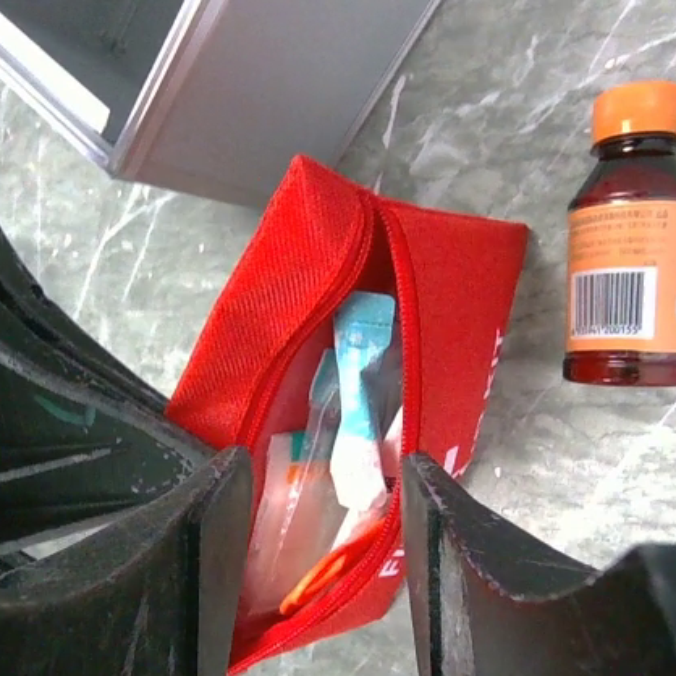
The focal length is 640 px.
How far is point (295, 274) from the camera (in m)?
0.168
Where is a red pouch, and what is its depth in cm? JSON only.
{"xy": [329, 241], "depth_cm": 16.3}
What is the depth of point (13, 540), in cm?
18.0
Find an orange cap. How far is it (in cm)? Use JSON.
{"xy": [641, 105], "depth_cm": 20.7}
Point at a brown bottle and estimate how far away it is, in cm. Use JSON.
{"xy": [637, 209], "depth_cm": 20.1}
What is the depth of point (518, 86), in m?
0.253
